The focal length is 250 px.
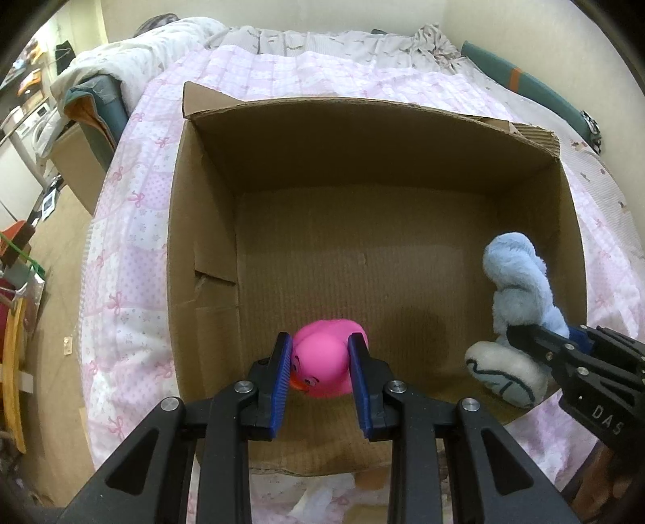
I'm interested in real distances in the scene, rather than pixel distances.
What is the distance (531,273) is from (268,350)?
18.8 centimetres

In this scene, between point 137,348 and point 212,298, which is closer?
point 212,298

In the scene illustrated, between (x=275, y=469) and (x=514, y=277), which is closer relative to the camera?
(x=275, y=469)

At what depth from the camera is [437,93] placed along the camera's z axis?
0.48 m

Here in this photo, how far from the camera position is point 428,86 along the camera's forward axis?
1.659 feet

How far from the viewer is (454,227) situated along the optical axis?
0.20m

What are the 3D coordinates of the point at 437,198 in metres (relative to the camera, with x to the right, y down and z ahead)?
(0.110, -0.071, 0.206)

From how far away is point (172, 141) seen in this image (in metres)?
0.29

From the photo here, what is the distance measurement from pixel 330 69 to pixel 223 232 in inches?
22.20

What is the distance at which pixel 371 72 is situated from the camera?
1.621ft

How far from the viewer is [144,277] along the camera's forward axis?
203 millimetres

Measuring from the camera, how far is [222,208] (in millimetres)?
159

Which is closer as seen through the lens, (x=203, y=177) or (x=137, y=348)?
(x=203, y=177)

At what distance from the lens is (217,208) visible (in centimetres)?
15.0

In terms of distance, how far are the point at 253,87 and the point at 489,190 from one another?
1.728ft

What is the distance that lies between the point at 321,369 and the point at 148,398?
0.15m

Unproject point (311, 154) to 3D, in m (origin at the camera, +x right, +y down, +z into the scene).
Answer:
(-0.005, -0.079, 0.150)

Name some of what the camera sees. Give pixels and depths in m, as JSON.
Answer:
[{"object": "pink rubber duck", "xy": [325, 363], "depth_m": 0.108}, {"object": "open cardboard box", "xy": [202, 226], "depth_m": 0.123}]
